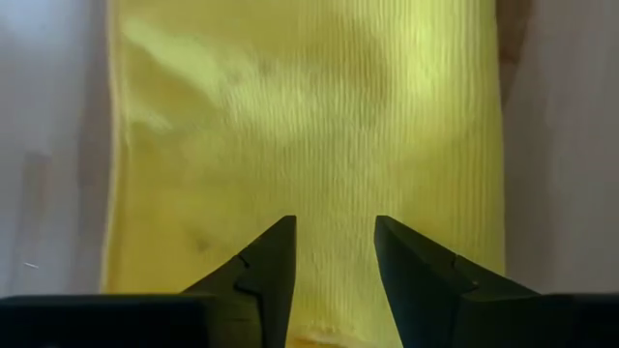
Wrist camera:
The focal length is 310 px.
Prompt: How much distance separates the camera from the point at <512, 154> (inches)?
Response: 4.7 inches

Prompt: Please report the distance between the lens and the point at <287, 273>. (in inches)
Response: 3.3 inches

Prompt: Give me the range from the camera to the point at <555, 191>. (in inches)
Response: 4.6 inches

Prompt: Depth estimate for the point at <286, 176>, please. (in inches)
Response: 5.1 inches

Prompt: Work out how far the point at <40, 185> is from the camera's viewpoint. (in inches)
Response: 5.7 inches

